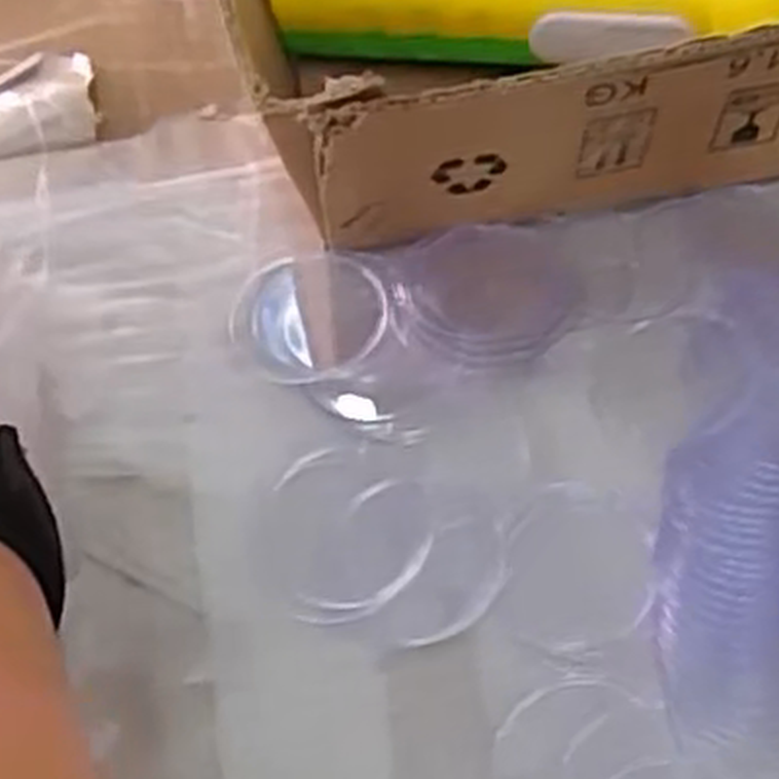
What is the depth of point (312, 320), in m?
0.336
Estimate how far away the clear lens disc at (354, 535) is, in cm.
30.9
